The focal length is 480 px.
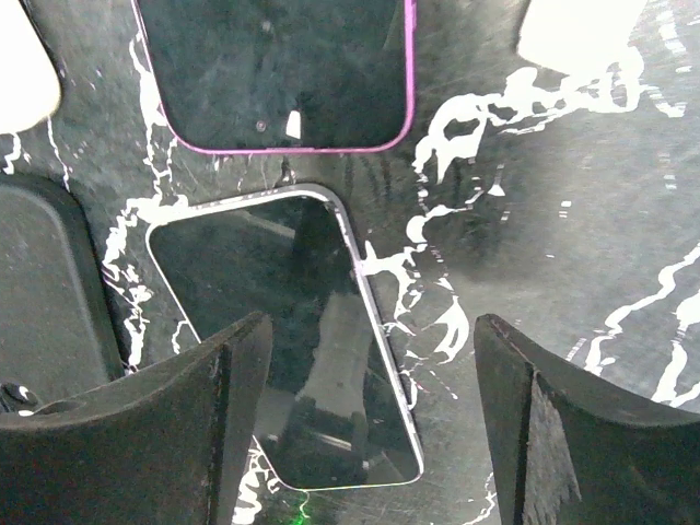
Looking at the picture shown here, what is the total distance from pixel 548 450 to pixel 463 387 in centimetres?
11.5

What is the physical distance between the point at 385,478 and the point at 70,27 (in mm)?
216

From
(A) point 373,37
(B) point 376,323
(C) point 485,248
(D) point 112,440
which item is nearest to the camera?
(D) point 112,440

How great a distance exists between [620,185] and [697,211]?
2.6 centimetres

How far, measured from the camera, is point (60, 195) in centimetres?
17.0

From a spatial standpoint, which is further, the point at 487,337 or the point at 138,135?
the point at 138,135

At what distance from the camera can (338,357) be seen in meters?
0.193

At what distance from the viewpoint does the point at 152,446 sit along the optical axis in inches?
3.12

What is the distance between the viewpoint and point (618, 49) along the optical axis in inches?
4.53

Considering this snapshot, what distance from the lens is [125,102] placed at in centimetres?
15.2

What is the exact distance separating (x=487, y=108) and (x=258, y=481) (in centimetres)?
21.7

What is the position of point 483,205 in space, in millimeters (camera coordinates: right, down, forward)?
(43, -18, 147)

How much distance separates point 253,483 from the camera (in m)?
0.254

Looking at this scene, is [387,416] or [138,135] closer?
[138,135]

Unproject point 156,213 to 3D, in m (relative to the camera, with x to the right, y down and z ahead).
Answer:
(-0.067, -0.017, 0.172)

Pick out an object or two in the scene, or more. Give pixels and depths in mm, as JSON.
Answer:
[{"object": "black case", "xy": [8, 284], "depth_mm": 201}]

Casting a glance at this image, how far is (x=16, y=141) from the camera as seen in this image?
0.166 meters

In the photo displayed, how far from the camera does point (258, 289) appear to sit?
0.594 feet
